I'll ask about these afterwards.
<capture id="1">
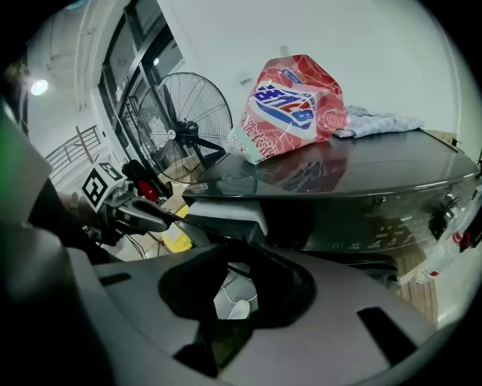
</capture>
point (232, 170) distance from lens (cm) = 24
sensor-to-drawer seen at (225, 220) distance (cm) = 16
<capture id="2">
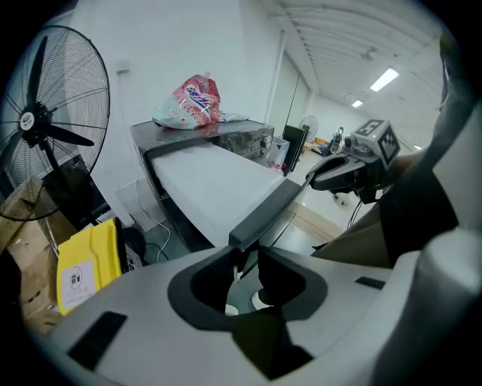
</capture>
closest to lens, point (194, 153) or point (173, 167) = point (173, 167)
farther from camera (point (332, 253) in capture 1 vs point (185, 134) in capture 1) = point (185, 134) in capture 1
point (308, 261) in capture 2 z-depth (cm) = 7
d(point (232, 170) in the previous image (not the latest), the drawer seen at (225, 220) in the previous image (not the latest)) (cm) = 12
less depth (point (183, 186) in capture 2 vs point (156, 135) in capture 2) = point (183, 186) in capture 2
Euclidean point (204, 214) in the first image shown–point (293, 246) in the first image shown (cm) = 15
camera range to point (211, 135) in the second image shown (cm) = 29
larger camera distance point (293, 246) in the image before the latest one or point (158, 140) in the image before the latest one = point (158, 140) in the image before the latest one
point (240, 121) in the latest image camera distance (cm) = 53
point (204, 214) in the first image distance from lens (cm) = 19
